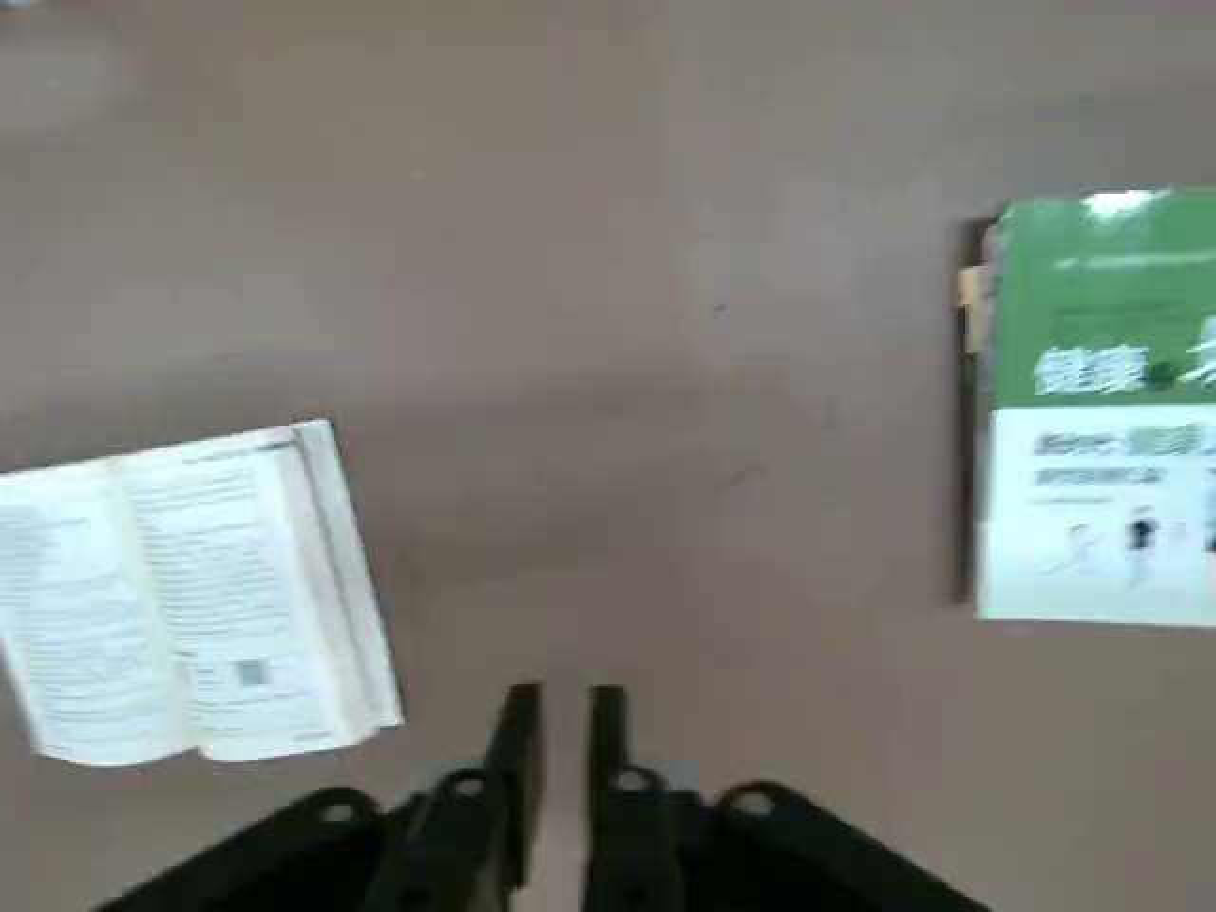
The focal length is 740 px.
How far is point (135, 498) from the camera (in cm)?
53.8
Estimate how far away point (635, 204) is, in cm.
46.3
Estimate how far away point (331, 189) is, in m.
0.493
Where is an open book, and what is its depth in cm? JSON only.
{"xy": [192, 589], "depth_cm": 54.2}
